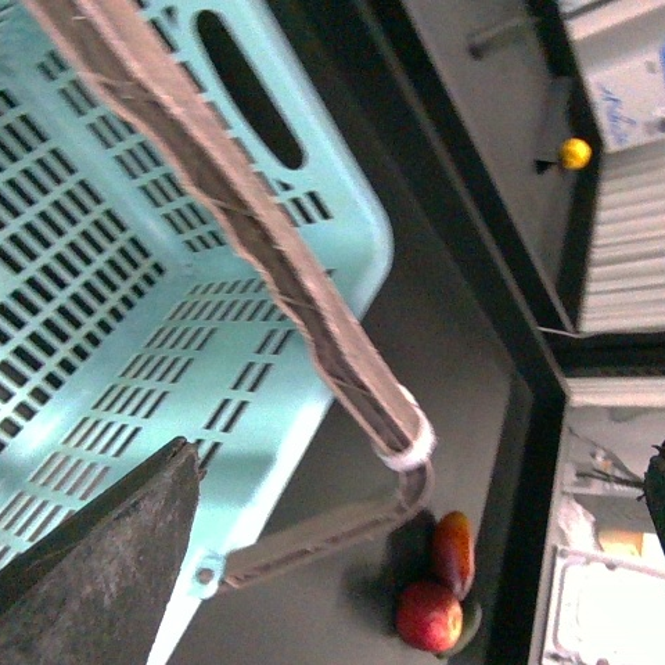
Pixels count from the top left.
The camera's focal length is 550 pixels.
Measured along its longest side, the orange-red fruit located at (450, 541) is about 102 mm.
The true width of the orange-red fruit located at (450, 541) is 56 mm.
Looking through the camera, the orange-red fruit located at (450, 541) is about 736 mm away.
